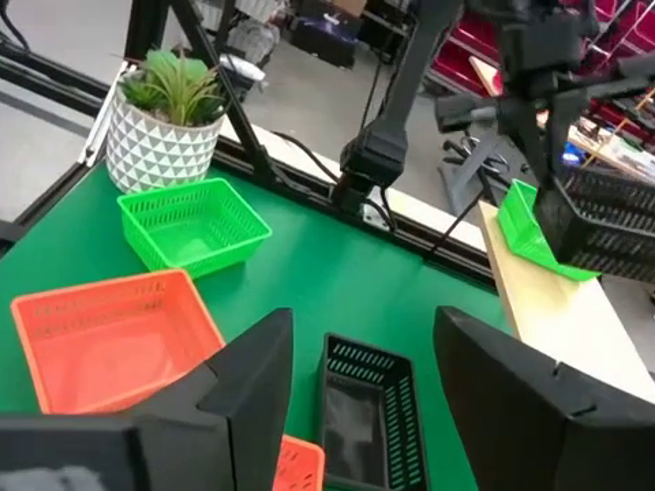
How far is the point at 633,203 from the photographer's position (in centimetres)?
40.7

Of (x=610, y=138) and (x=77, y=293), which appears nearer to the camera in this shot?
(x=77, y=293)

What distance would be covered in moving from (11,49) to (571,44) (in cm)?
73.5

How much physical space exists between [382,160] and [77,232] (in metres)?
0.42

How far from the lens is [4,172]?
161.3 centimetres

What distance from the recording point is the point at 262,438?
74 millimetres

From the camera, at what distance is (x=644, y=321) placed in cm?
305.5

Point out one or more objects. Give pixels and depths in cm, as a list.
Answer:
- loose black basket (366, 397): 49.9 cm

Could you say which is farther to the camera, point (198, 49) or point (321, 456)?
point (198, 49)

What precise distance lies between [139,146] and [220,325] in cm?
23.0

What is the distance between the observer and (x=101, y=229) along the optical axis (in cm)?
50.7

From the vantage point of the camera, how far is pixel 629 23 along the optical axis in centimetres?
428.2

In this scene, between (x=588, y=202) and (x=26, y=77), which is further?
(x=26, y=77)

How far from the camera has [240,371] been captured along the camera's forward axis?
0.07 meters

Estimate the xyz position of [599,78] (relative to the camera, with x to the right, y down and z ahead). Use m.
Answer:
(0.220, -0.135, 0.361)

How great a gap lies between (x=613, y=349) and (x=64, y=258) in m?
0.63

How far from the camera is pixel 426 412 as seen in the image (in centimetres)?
52.2

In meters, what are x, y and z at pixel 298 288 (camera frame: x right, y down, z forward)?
(-0.039, 0.057, 0.579)
